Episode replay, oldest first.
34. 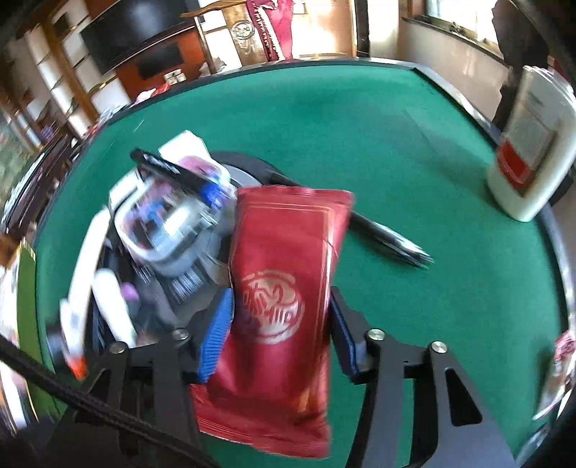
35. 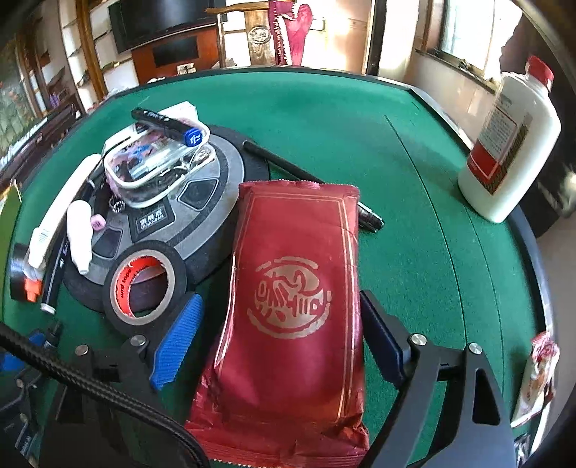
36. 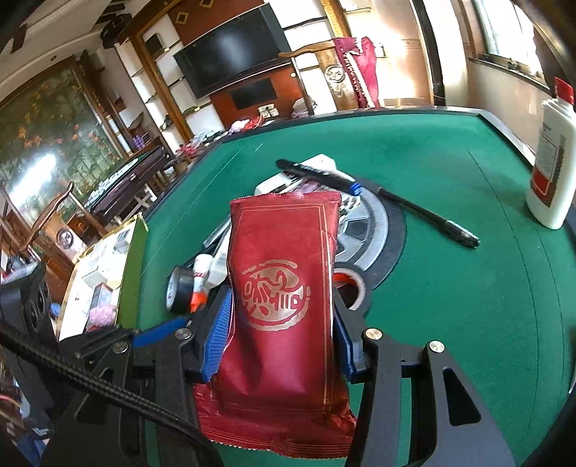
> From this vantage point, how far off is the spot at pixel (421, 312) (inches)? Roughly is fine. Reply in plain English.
6 inches, roughly.
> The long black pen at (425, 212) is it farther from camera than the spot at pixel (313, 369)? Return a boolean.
true
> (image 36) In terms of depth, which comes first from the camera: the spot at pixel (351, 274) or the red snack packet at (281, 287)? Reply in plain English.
Going with the red snack packet at (281, 287).
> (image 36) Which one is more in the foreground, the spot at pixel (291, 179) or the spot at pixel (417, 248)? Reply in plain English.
The spot at pixel (417, 248) is nearer the lens.
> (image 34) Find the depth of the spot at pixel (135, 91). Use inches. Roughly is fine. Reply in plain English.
63 inches or so.
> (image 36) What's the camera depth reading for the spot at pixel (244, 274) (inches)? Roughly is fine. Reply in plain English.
It's about 4 inches away.
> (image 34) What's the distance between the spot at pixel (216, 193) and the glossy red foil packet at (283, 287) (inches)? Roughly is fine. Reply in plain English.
It comes to 3 inches.
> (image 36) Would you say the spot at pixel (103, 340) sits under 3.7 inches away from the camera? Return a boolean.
false
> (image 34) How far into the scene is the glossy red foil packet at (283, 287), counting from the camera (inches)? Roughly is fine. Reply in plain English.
It's about 4 inches away.
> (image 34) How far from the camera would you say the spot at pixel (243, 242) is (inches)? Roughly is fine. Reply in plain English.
5 inches from the camera.
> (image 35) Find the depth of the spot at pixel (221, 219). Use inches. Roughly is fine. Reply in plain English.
Maybe 6 inches.
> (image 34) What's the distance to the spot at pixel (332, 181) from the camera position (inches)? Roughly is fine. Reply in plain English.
Roughly 7 inches.
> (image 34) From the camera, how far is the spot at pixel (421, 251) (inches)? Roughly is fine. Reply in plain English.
It's about 5 inches away.
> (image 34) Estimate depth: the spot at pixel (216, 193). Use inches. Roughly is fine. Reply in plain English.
6 inches, roughly.
